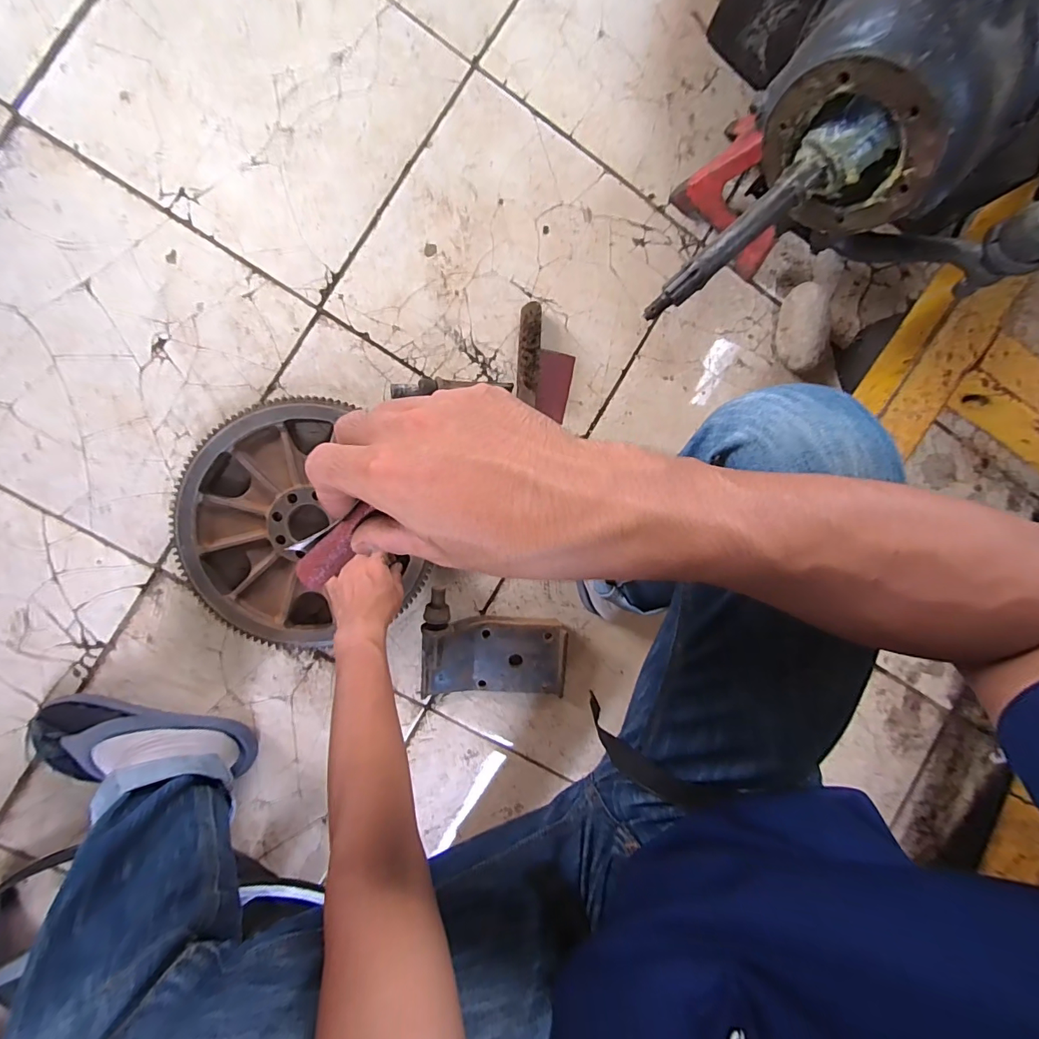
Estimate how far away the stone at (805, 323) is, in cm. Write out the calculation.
Edge pixels: (811, 281), (796, 375)
Real size ≈ 14.6 cm
Apparent size = √((811 − 796)² + (375 − 281)²) = 95 px
Focal length ≈ 450 px
Depth = focal length × real size / apparent size = 450 × 14.6 / 95 = 69.2 cm
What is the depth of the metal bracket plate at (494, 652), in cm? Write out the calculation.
Edge pixels: (421, 657), (566, 656)
Real size ≈ 20.7 cm
Apparent size = √((566 − 421)² + (657 − 656)²) = 145 px
Depth = focal length × real size / apparent size = 450 × 20.7 / 145 = 64.2 cm
